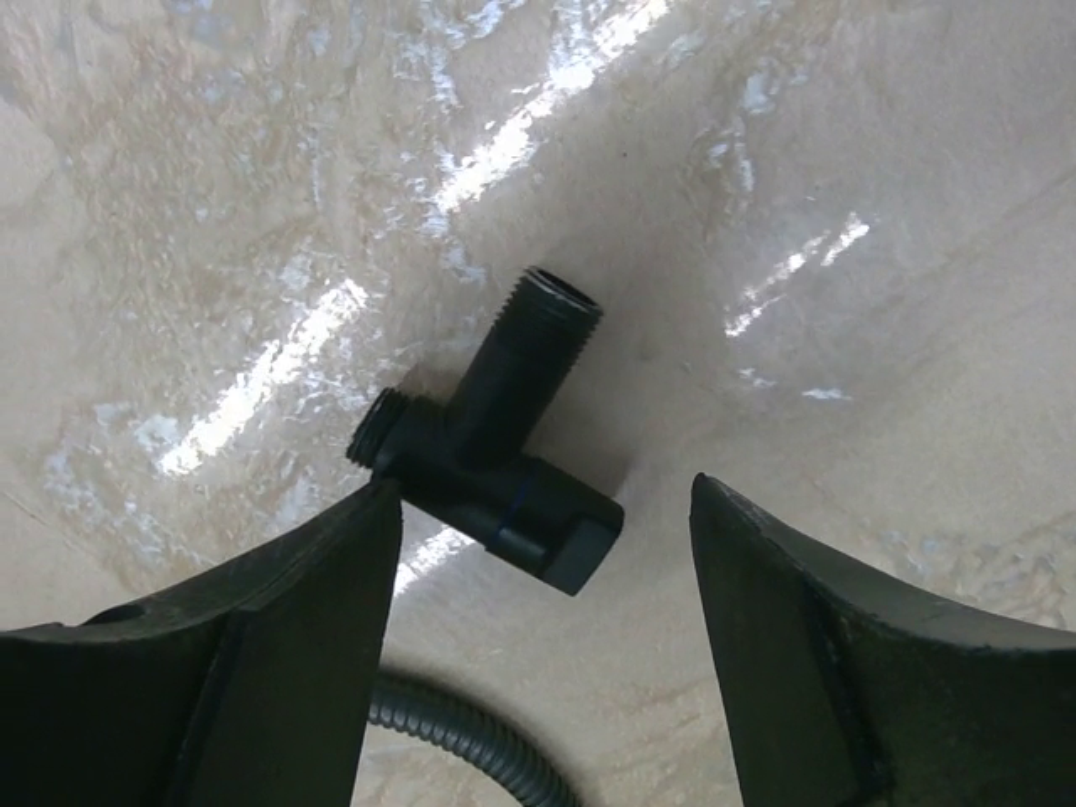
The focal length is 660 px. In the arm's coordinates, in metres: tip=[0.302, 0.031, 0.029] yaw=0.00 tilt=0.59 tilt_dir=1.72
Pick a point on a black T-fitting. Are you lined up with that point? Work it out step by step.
Black T-fitting: pixel (479, 444)
Going straight down, the gripper lands at: (547, 483)
Gap right in the picture ≈ -0.015 m
Gap up in the picture ≈ 0.010 m
Picture right, in the arm's axes = (cos(yaw), sin(yaw)) = (cos(0.00), sin(0.00)) = (1.000, 0.000)
Picture up, in the arm's axes = (-sin(yaw), cos(yaw)) = (0.000, 1.000)
Move = gap right × picture right + gap up × picture up = -0.015 × (1.000, 0.000) + 0.010 × (0.000, 1.000) = (-0.015, 0.010) m
Goal = tip + move = (0.302, 0.031) + (-0.015, 0.010) = (0.287, 0.041) m
Length of the move = √((-0.015)² + 0.010²) = 0.018 m
Lined up (within 0.02 m)? 0.018 < 0.02, so yes
